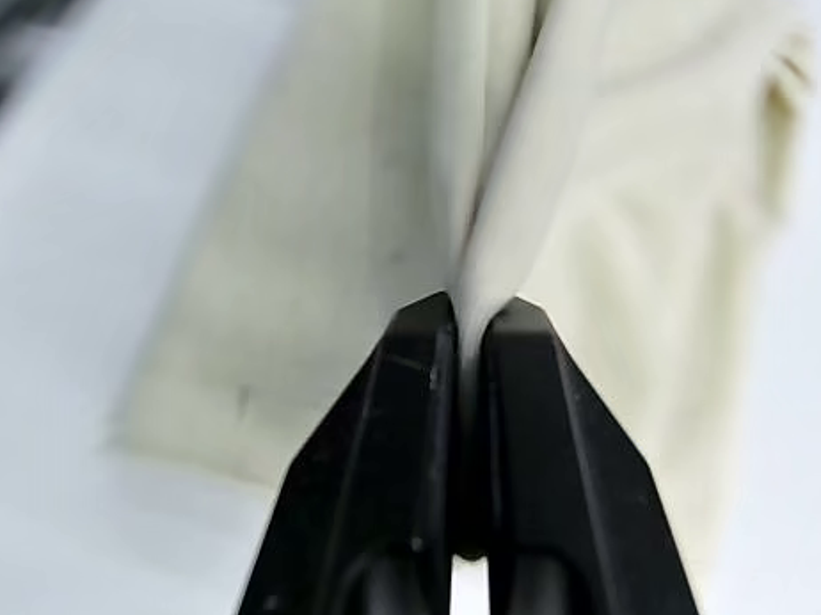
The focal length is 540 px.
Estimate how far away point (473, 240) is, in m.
0.088
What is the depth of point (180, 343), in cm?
15.1
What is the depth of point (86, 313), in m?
0.150
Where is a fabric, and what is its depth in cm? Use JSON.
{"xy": [530, 105], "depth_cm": 9.8}
